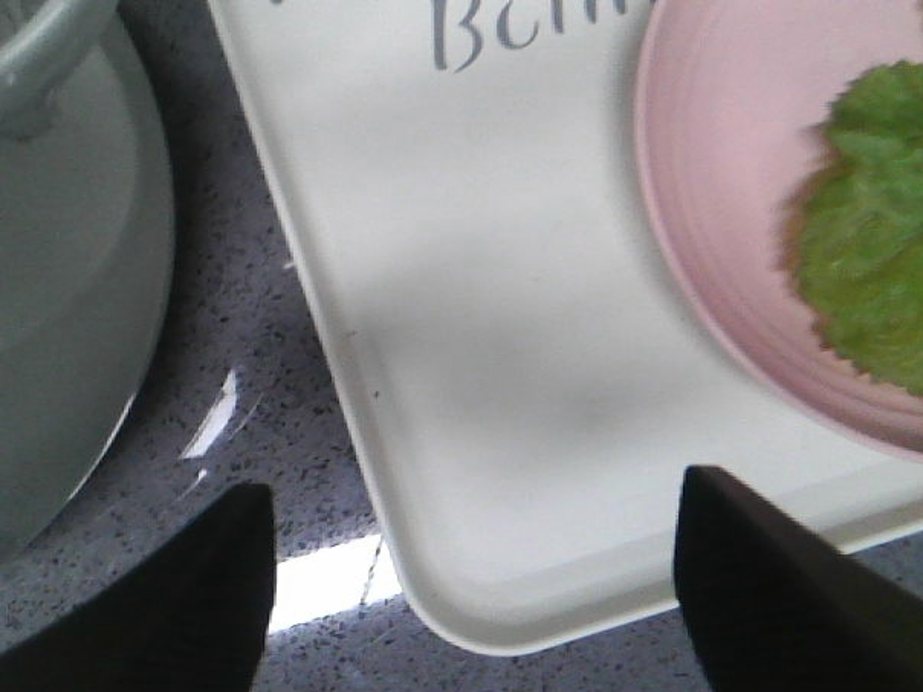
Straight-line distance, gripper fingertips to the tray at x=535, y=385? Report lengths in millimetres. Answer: 127 millimetres
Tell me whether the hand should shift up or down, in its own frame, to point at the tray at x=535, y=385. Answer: down
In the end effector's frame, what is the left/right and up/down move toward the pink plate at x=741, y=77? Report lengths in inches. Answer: 3.6 inches right and 2.3 inches up
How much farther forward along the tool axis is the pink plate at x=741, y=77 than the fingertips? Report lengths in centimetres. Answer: 16.2 centimetres
